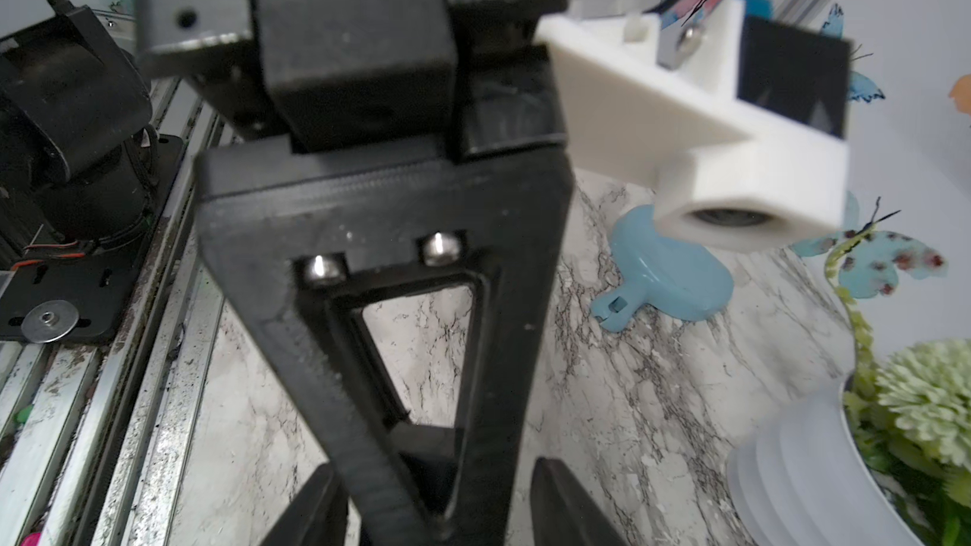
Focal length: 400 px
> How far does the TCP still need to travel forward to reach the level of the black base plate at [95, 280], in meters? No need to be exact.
0.19
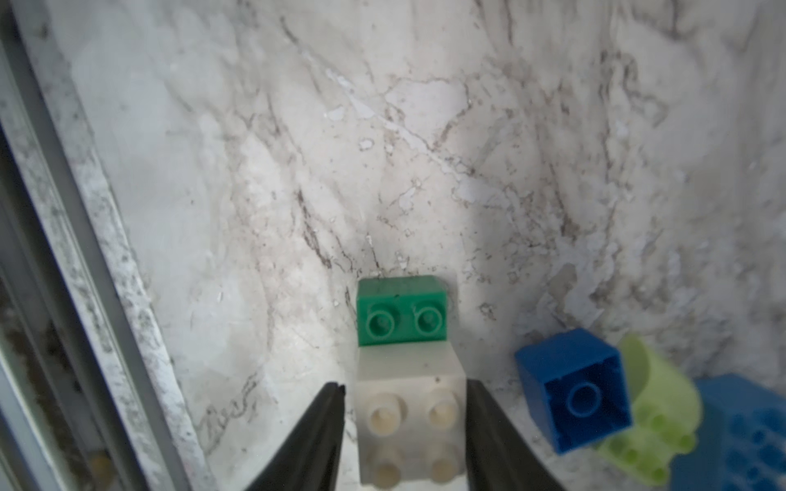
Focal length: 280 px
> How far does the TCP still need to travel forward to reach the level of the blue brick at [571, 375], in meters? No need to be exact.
0.01
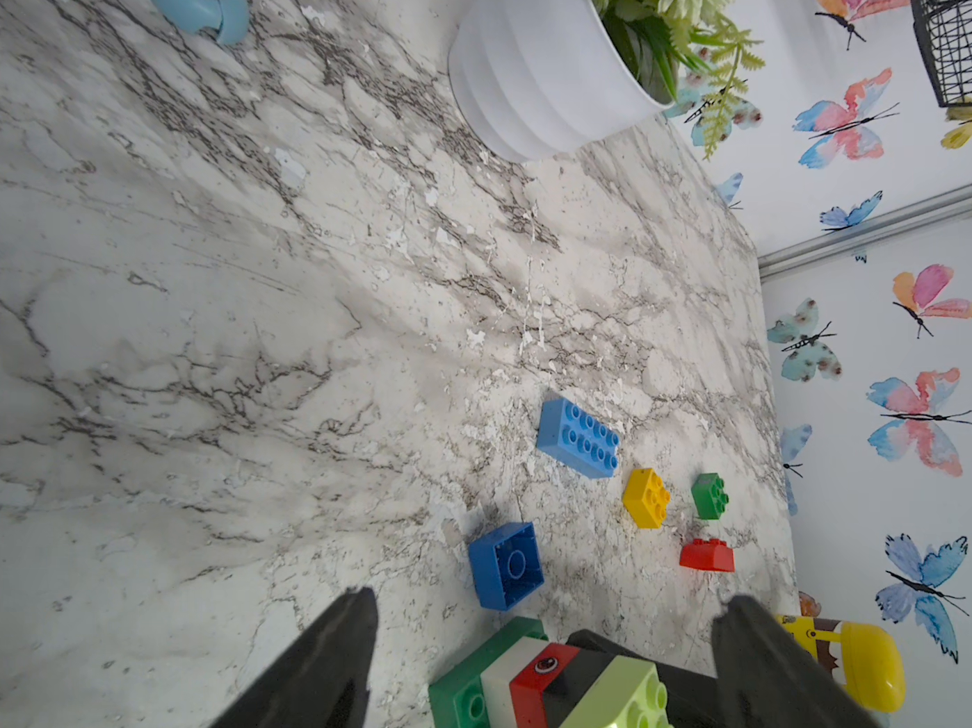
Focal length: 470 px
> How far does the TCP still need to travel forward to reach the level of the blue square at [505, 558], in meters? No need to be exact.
0.11
